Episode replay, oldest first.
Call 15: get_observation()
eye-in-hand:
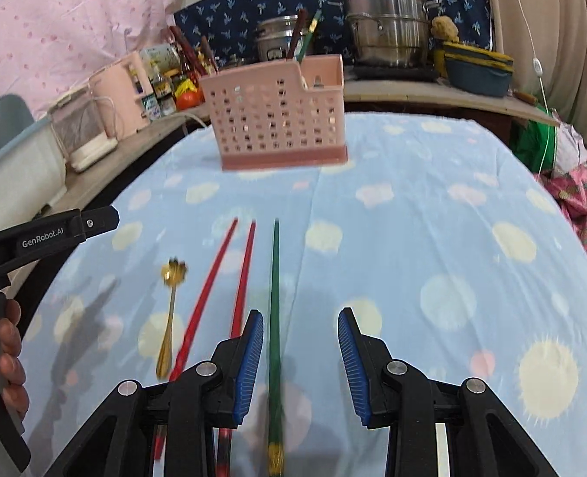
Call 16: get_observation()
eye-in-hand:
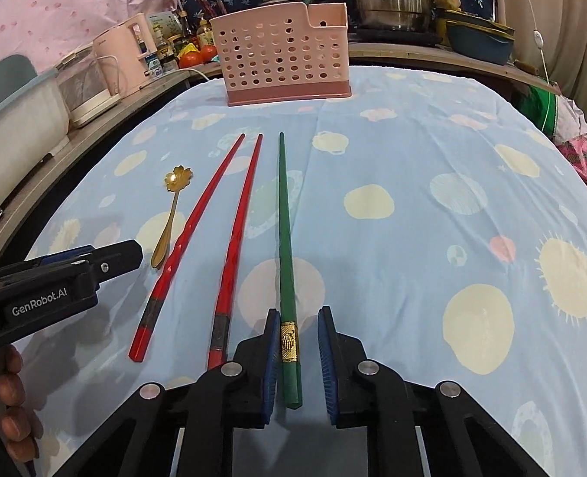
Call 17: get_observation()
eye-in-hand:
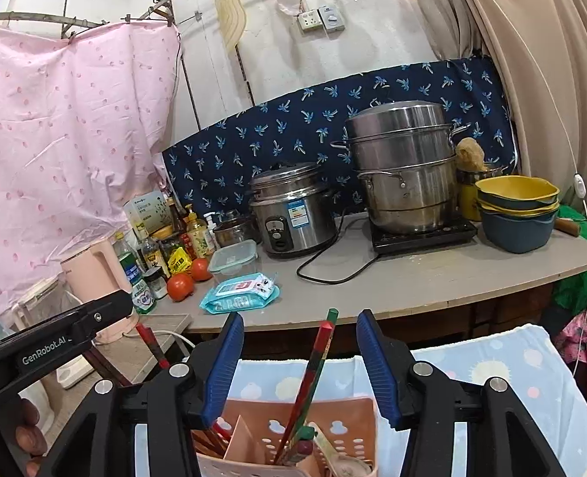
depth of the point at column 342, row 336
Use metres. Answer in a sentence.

The range from the camera to the point at column 342, row 336 is 0.528 m.

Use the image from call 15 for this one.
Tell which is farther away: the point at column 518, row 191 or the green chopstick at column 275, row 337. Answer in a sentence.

Seen from the camera, of the point at column 518, row 191 and the green chopstick at column 275, row 337 the further one is the point at column 518, row 191.

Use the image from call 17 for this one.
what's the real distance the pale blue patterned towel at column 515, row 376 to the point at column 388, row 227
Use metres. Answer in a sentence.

The point at column 388, row 227 lies at a distance from the pale blue patterned towel at column 515, row 376 of about 0.480 m.

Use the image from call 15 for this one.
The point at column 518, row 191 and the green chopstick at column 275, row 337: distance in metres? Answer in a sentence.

As the crow flies, the point at column 518, row 191 to the green chopstick at column 275, row 337 is 0.332 m.

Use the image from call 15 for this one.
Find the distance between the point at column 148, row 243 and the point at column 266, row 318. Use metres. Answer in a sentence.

Measured point to point, the point at column 148, row 243 and the point at column 266, row 318 are 0.184 m apart.

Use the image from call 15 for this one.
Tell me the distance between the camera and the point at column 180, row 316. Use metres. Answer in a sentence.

The camera sees the point at column 180, row 316 at a depth of 0.200 m.

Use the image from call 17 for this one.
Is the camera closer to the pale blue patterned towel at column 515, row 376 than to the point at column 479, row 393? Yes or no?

No

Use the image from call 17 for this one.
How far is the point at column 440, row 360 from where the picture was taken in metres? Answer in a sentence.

Along the camera's viewing axis, the point at column 440, row 360 is 0.330 m out.

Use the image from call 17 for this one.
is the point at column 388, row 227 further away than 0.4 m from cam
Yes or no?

Yes

